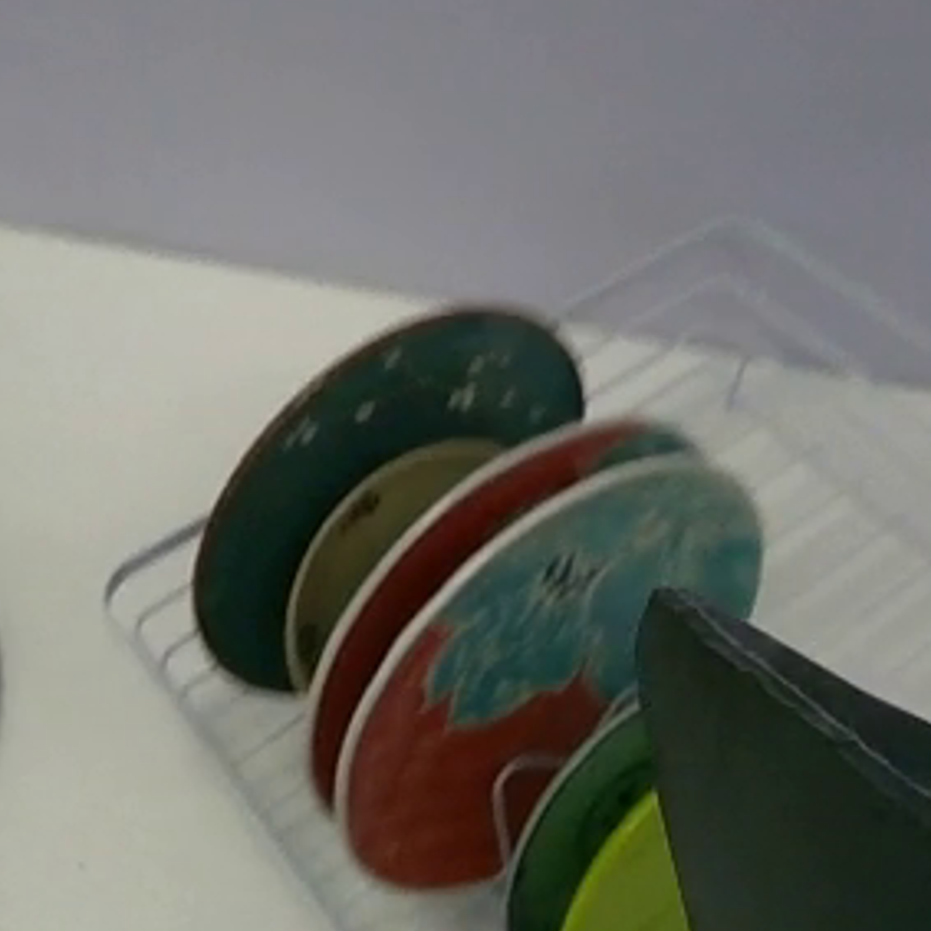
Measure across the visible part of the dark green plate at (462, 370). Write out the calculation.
Physical size ≈ 19.6 cm
Edge pixels: (197, 630), (534, 316)
Apparent size = sqrt((534 - 197)^2 + (630 - 316)^2) = 461 px
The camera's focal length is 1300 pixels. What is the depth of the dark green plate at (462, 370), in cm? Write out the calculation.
Depth = focal length * physical size / apparent size = 1300 * 19.6 / 461 = 55.3 cm
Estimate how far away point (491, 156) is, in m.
0.74
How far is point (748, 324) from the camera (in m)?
0.76
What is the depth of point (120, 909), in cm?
59.4
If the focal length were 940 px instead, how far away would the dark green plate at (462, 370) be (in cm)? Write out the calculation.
Depth = focal length * physical size / apparent size = 940 * 19.6 / 461 = 40.0 cm
